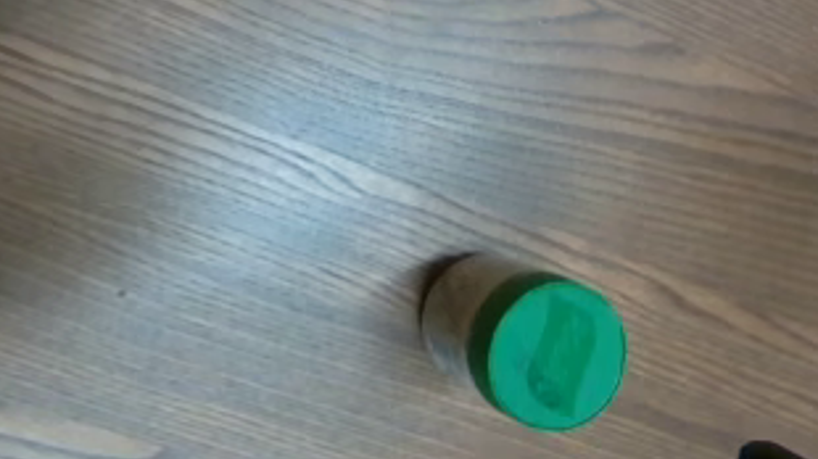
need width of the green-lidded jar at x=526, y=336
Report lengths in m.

0.060m

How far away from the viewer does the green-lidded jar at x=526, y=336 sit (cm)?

36.1cm

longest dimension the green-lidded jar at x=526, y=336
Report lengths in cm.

9.8cm

